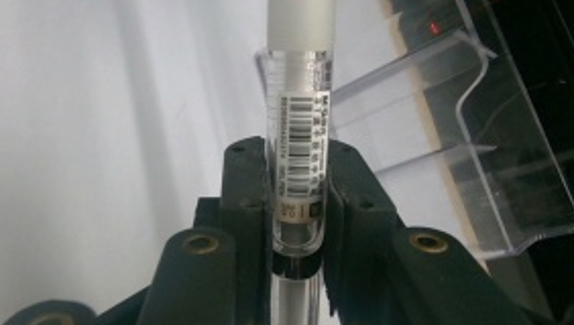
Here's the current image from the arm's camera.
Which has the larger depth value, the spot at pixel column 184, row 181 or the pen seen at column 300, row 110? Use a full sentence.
Of the spot at pixel column 184, row 181 and the pen seen at column 300, row 110, the more distant from the viewpoint is the spot at pixel column 184, row 181.
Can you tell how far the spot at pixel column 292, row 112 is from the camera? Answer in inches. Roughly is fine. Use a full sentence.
Along the camera's viewing axis, the spot at pixel column 292, row 112 is 3 inches out.
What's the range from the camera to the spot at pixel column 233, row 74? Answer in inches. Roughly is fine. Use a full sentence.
The estimated depth of the spot at pixel column 233, row 74 from the camera is 9 inches.
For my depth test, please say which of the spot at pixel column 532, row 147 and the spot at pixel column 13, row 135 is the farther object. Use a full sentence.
Of the spot at pixel column 532, row 147 and the spot at pixel column 13, row 135, the one farther from the camera is the spot at pixel column 532, row 147.
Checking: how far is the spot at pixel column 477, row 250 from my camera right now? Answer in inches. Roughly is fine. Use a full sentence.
The spot at pixel column 477, row 250 lies at roughly 7 inches from the camera.
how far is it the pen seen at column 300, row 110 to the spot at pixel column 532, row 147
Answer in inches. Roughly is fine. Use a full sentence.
The pen seen at column 300, row 110 and the spot at pixel column 532, row 147 sit about 7 inches from each other.
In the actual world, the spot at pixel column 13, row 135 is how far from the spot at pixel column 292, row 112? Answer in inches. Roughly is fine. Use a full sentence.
The real-world distance between the spot at pixel column 13, row 135 and the spot at pixel column 292, row 112 is approximately 4 inches.
